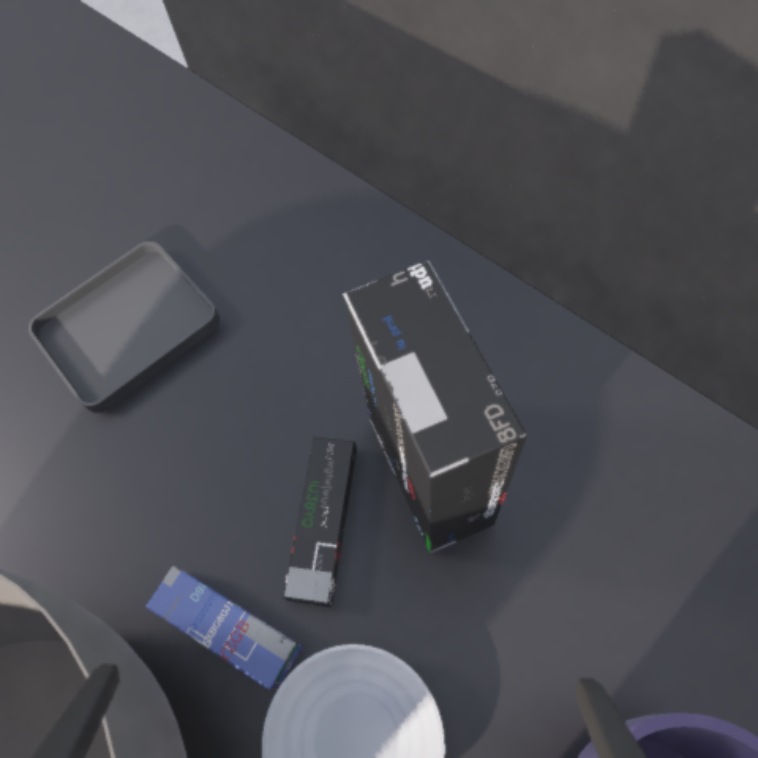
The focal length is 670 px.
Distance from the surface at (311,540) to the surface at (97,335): 20.8 centimetres
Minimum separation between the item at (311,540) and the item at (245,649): 1.5 centimetres
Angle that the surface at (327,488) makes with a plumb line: 90°
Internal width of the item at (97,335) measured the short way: 8.2 centimetres
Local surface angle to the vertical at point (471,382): 90°
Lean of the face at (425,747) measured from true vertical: 47°
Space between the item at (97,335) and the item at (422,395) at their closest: 12.4 centimetres
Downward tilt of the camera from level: 64°
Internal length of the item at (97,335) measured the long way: 9.9 centimetres
